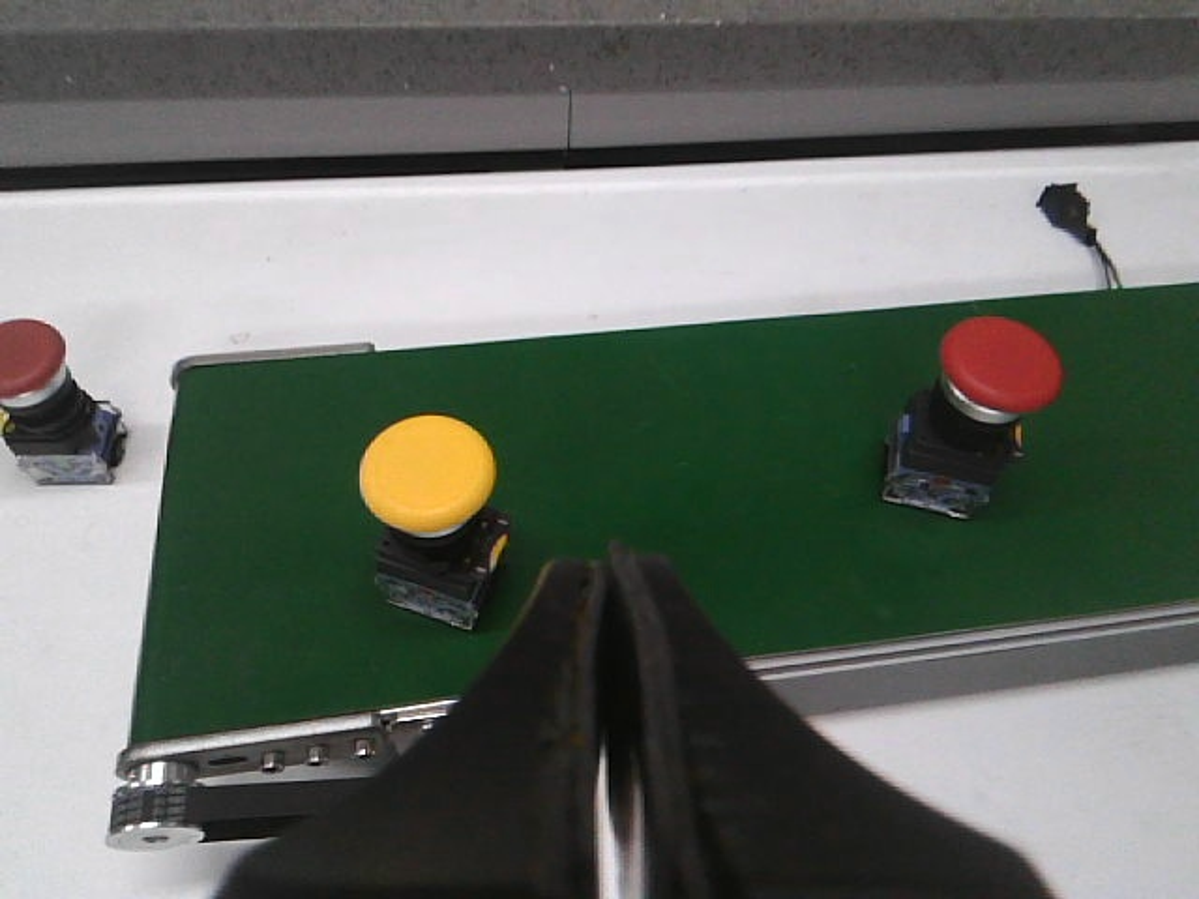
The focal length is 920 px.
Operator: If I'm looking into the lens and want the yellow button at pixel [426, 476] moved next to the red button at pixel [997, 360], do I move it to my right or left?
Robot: left
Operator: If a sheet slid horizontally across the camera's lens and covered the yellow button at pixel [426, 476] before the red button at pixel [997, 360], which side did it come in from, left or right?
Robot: left
